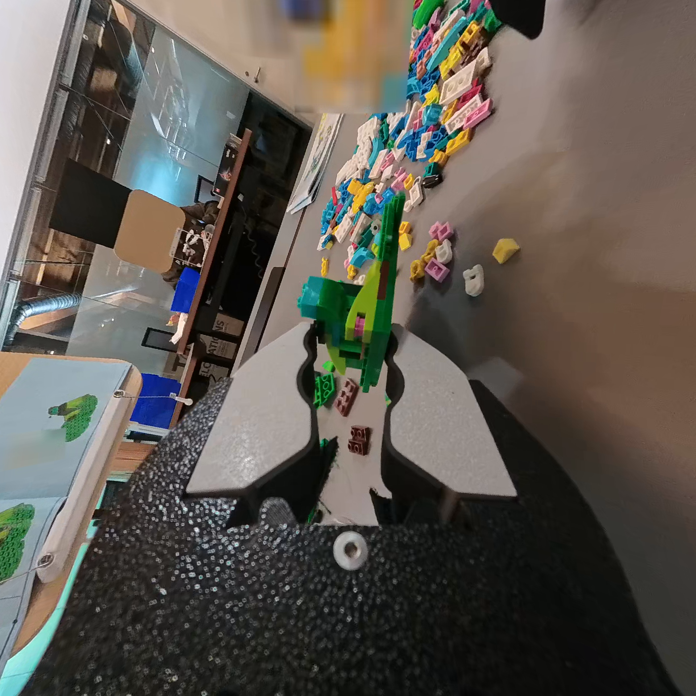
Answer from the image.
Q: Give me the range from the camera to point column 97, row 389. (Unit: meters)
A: 0.416m
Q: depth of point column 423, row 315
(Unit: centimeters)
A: 16.8cm
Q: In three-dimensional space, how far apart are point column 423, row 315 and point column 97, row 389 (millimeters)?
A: 477mm
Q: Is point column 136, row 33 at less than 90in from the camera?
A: no
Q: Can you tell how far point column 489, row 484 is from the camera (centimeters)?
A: 6.4cm
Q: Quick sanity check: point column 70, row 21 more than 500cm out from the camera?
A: no
